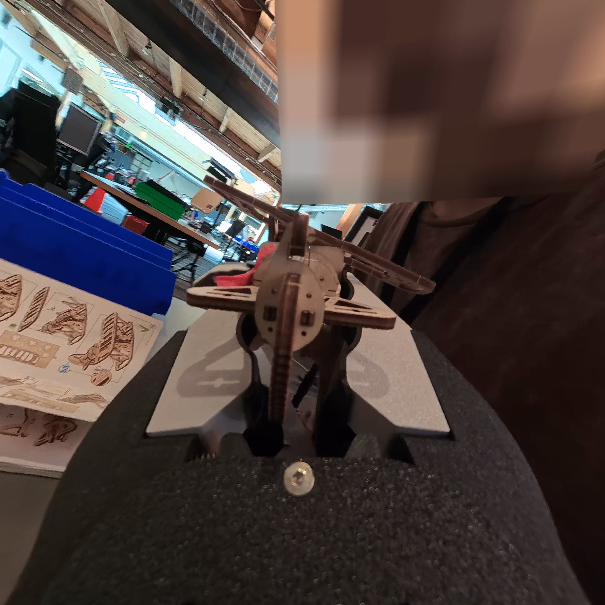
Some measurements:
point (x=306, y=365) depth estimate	57 inches
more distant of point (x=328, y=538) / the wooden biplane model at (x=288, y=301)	the wooden biplane model at (x=288, y=301)
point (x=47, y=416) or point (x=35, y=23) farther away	point (x=35, y=23)
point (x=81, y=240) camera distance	13 inches
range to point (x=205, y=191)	96 inches
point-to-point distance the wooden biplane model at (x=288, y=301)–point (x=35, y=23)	349 inches
